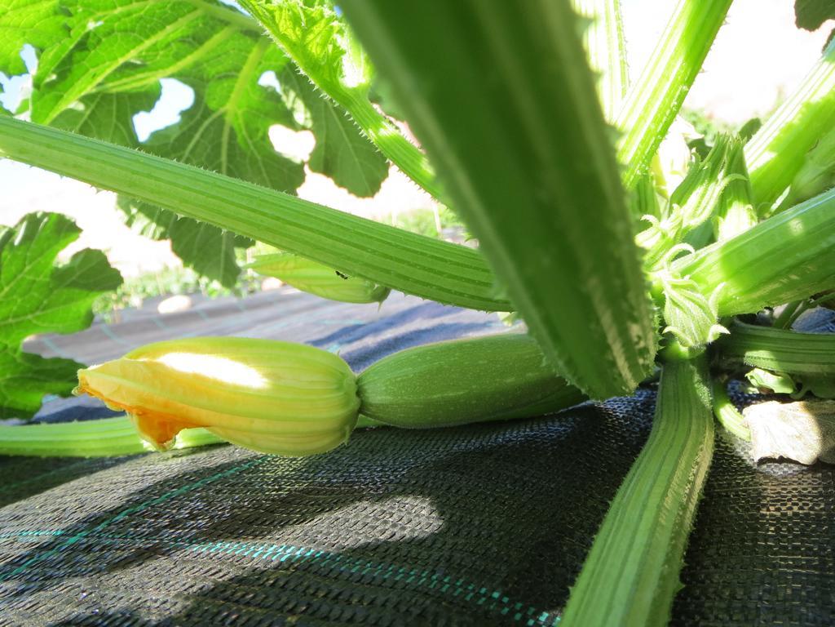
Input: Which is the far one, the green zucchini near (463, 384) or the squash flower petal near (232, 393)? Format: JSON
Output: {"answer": "green zucchini"}
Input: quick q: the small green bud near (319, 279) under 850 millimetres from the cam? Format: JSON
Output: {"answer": true}
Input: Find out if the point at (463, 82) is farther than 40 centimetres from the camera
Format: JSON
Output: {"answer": false}
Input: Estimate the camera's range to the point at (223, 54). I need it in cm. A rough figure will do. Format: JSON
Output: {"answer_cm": 52}
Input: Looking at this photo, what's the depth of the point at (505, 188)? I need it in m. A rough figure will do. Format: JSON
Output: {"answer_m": 0.20}
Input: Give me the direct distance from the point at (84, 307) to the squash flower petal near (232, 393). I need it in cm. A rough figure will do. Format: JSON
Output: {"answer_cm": 24}
